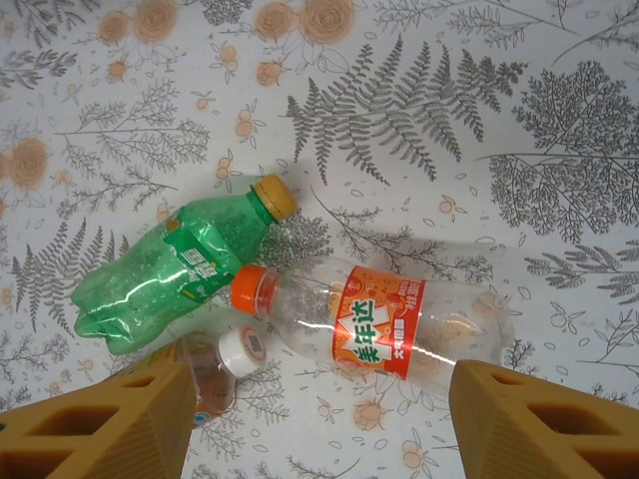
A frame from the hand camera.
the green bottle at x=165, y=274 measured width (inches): 2
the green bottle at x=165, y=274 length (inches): 7
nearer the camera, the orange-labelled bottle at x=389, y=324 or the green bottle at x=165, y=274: orange-labelled bottle
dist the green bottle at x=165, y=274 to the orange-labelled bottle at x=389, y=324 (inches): 5
